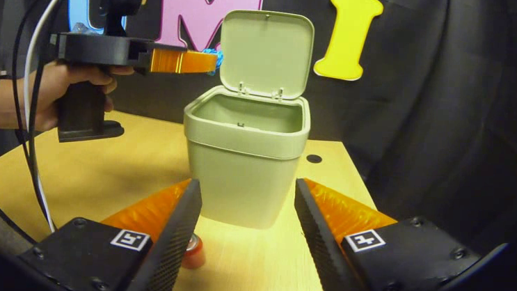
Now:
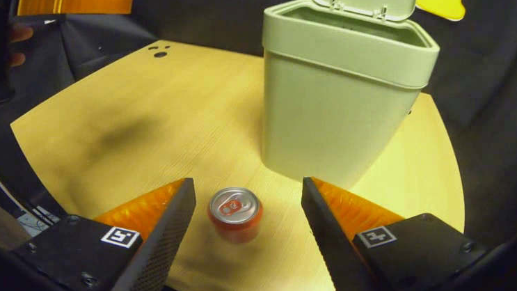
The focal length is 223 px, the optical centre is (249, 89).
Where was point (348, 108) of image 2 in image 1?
[249, 175]
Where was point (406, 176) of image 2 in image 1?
hidden
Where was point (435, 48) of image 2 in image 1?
[305, 129]
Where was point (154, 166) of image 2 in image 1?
hidden
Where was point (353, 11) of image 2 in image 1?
[256, 94]
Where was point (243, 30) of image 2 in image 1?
[170, 101]
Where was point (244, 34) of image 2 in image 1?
[171, 104]
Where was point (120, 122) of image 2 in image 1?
[74, 185]
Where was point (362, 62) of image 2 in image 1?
[252, 147]
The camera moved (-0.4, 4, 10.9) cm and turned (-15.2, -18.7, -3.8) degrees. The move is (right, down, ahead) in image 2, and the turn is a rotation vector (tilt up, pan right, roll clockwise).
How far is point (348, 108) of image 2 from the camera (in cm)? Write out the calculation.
Same point in image 1: (249, 175)
Lens distortion: too large to triangulate
Depth by eye ≈ 21.3 cm
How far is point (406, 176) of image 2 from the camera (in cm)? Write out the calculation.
Same point in image 1: hidden, so can't triangulate
Depth by eye ≈ 30.4 cm
